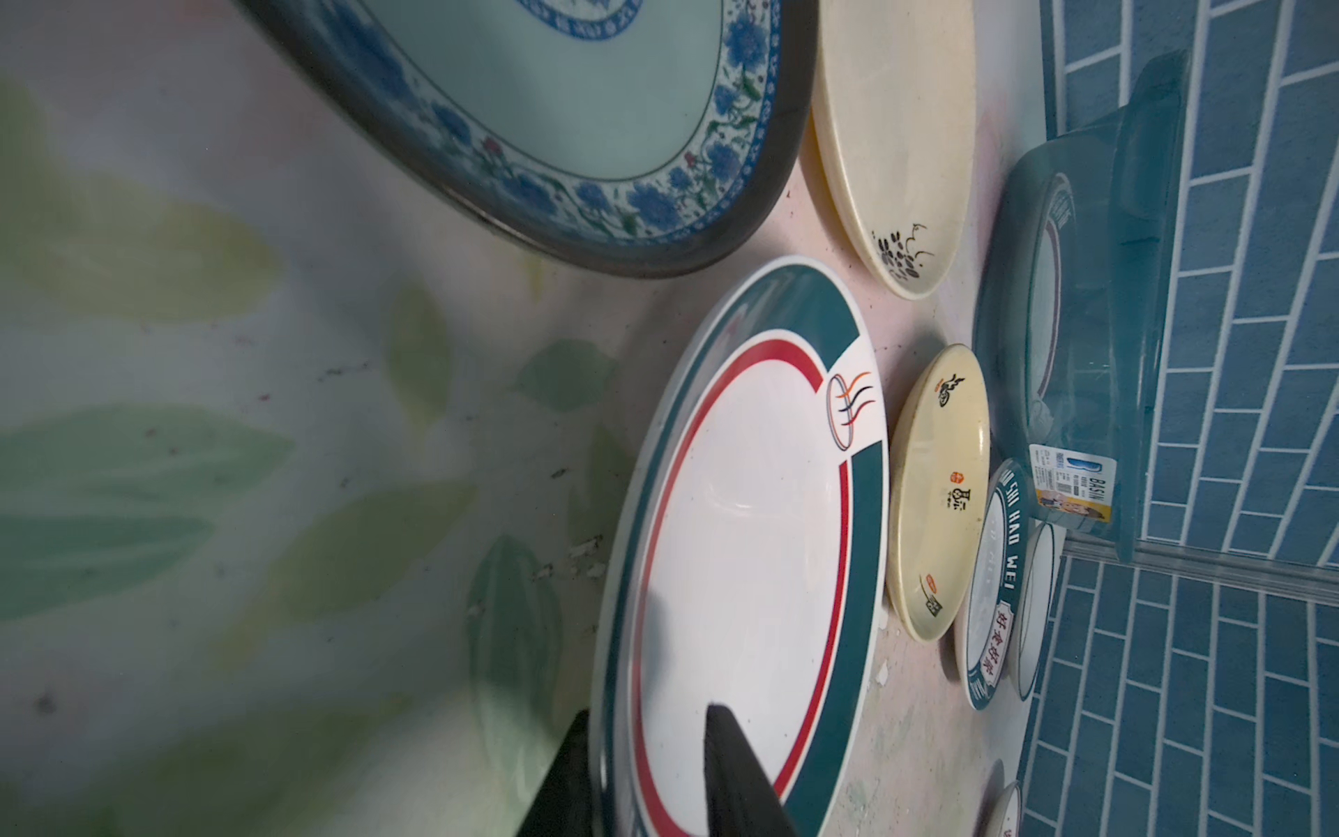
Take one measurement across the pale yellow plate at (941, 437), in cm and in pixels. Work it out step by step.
Physical span ≈ 15.5 cm
Edge pixels: (934, 640), (943, 349)
Apparent span = √((943 − 934)² + (640 − 349)²) = 291 px
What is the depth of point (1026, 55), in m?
0.357
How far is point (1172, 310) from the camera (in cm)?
50.9
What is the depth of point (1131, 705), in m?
0.686
